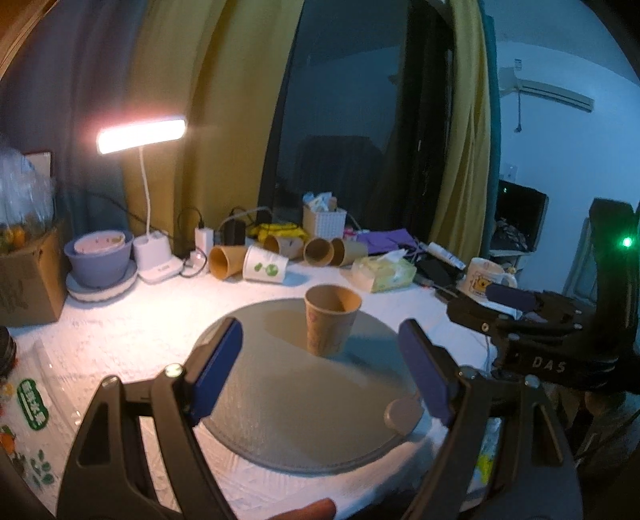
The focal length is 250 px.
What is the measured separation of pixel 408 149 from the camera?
3.720 ft

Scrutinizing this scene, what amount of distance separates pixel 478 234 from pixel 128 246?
4.467 ft

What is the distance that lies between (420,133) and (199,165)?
104.5 centimetres

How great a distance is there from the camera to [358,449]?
18.8cm

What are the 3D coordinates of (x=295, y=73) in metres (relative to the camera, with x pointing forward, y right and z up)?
(0.578, -0.068, 0.552)

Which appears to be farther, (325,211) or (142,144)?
(325,211)

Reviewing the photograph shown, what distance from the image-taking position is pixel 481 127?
916 mm

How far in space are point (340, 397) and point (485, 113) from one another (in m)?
1.397

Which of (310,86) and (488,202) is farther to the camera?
(488,202)

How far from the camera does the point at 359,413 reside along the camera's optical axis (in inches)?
9.09

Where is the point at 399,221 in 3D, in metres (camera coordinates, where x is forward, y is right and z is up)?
(1.242, 0.434, 0.196)

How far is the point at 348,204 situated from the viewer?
1035mm

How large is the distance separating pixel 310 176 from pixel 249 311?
1.839 ft

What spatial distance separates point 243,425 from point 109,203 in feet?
1.624

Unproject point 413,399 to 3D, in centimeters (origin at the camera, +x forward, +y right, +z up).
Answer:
(24.8, 11.6, -17.1)

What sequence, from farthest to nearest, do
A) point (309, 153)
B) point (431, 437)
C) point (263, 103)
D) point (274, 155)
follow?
point (309, 153)
point (274, 155)
point (263, 103)
point (431, 437)

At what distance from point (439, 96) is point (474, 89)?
212 millimetres

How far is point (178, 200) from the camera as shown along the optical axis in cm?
47.6

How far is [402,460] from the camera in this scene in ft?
0.567

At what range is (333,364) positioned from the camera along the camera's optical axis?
30.4 cm

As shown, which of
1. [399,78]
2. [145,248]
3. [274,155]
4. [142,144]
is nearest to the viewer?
[142,144]

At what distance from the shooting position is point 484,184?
38.87 inches
